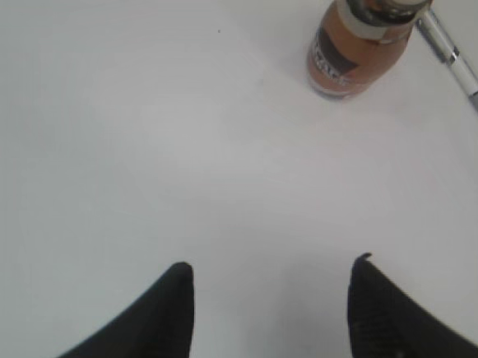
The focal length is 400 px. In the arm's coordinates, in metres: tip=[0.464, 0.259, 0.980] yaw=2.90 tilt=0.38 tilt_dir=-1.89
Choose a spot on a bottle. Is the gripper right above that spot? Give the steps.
Bottle: pixel (363, 34)
Spot straight below the gripper: (259, 223)
Offset right in the image ≈ 0.055 m
Offset up in the image ≈ 0.118 m
Image right, in the arm's axes = (cos(yaw), sin(yaw)) = (cos(2.90), sin(2.90)) = (-0.971, 0.239)
Image up, in the arm's axes = (-sin(yaw), cos(yaw)) = (-0.239, -0.971)
Move = offset right * image right + offset up * image up = 0.055 * (-0.971, 0.239) + 0.118 * (-0.239, -0.971) = (-0.082, -0.101) m
Target = tip + move = (0.464, 0.259) + (-0.082, -0.101) = (0.382, 0.158) m
Distance to move = sqrt((-0.082)^2 + (-0.101)^2) = 0.130 m
Lined up (within 0.02 m)? 0.130 >= 0.02, so no
